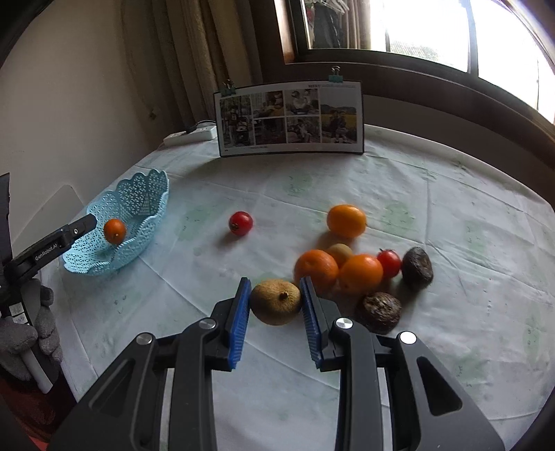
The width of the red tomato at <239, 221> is 1.1 in.
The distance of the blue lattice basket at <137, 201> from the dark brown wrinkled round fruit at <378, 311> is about 15.4 in.
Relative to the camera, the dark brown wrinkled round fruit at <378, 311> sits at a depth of 5.6 in.
